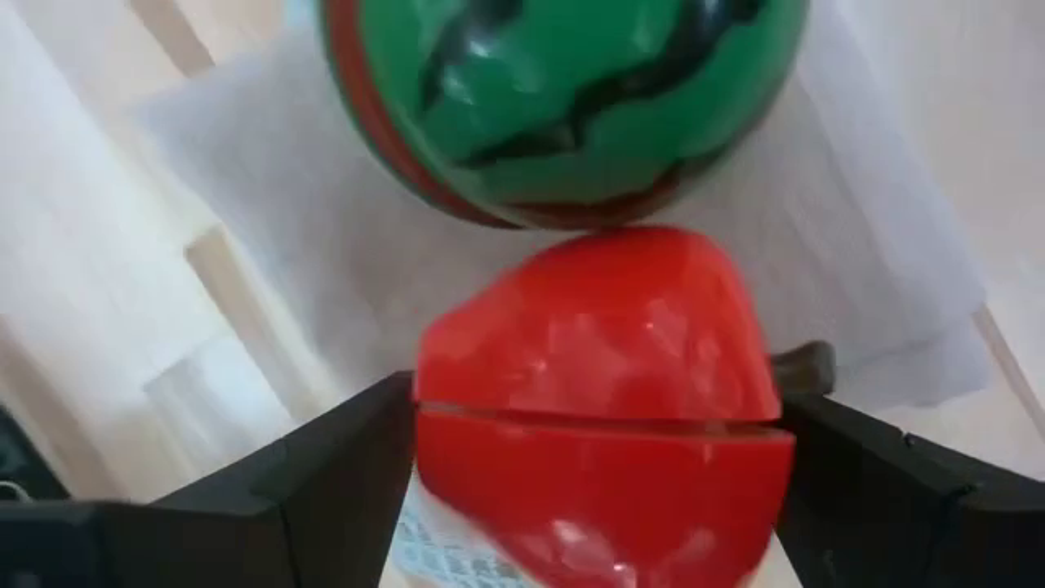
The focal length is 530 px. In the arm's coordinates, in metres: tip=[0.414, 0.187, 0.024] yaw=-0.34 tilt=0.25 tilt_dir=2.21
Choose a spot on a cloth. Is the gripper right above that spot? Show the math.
Cloth: pixel (822, 206)
Spot straight below the gripper: (576, 388)
Offset right in the picture ≈ 0.050 m
Offset up in the picture ≈ 0.037 m
Picture right, in the arm's axes = (cos(yaw), sin(yaw)) = (cos(-0.34), sin(-0.34)) = (0.943, -0.333)
Picture up, in the arm's axes = (-sin(yaw), cos(yaw)) = (0.333, 0.943)
Move = offset right × picture right + offset up × picture up = 0.050 × (0.943, -0.333) + 0.037 × (0.333, 0.943) = (0.059, 0.018) m
New position = tip + move = (0.414, 0.187) + (0.059, 0.018) = (0.473, 0.205) m
Distance to move = √(0.059² + 0.018²) = 0.062 m
Lined up (within 0.02 m)? 0.062 ≥ 0.02, so no
